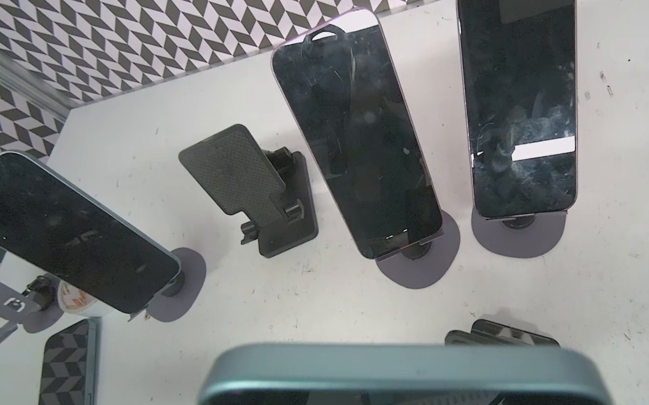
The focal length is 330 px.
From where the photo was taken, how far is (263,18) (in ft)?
1.762

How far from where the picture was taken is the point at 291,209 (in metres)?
0.352

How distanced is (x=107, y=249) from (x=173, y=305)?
0.102 meters

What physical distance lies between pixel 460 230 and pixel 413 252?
1.92 inches

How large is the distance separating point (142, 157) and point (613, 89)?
62.9 centimetres

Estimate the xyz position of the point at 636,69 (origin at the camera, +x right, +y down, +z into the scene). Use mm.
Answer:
(302, -126, 273)

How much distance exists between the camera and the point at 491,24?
199 millimetres

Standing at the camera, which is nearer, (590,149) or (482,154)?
(482,154)

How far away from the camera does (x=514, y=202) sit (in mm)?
208

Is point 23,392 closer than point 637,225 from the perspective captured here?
No

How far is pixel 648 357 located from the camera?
172 millimetres

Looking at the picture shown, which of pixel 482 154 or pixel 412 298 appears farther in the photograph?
pixel 412 298

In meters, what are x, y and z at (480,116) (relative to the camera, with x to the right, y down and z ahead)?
(0.107, -0.055, 0.211)

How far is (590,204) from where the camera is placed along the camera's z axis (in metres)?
0.239

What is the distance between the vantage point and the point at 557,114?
0.617 feet

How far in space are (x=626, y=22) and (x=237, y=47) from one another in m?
0.520

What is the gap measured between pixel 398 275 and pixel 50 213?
0.297m

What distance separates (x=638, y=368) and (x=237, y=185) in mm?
359

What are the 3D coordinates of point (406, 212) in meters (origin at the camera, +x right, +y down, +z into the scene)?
(0.062, 0.008, 0.234)

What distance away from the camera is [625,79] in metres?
0.274

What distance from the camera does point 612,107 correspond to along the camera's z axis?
0.267m

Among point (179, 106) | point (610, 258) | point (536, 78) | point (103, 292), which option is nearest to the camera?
point (536, 78)

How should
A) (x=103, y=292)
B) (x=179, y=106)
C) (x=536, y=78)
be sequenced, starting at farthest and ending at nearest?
1. (x=179, y=106)
2. (x=103, y=292)
3. (x=536, y=78)
